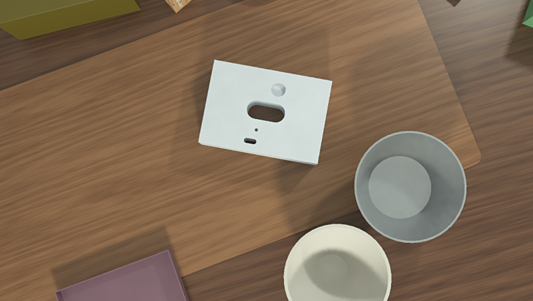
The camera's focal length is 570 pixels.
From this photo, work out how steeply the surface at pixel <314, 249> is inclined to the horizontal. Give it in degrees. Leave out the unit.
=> 55
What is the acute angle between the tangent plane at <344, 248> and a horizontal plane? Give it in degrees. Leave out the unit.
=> 54
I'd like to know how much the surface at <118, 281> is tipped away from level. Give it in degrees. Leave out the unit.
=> 0
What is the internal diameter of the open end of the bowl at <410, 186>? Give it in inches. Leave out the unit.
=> 5
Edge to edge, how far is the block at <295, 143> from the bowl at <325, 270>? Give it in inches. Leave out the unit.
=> 3
